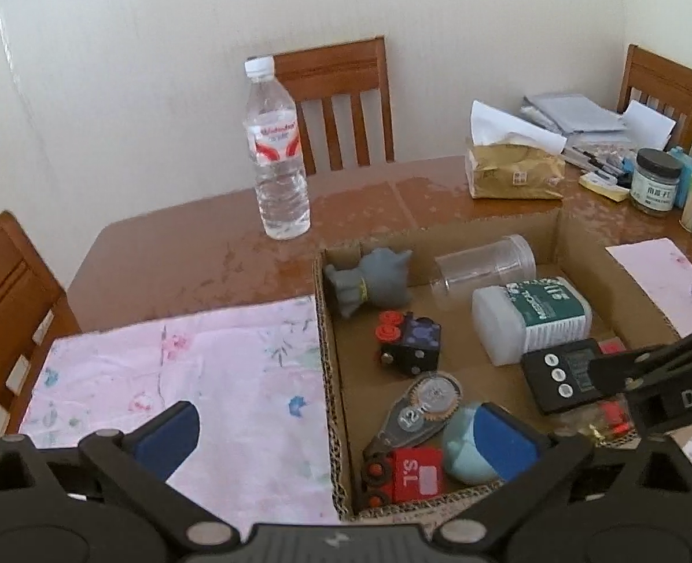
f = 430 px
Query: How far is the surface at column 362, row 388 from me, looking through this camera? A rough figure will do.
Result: 316 mm
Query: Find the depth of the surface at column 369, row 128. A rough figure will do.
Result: 1211 mm
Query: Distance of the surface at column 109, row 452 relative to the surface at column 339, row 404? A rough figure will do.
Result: 204 mm
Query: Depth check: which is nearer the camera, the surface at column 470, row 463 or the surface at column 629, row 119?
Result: the surface at column 470, row 463
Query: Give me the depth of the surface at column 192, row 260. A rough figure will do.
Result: 522 mm
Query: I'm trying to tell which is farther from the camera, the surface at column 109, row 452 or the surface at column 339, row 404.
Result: the surface at column 339, row 404
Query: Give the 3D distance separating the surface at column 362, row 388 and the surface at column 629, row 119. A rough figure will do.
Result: 1364 mm
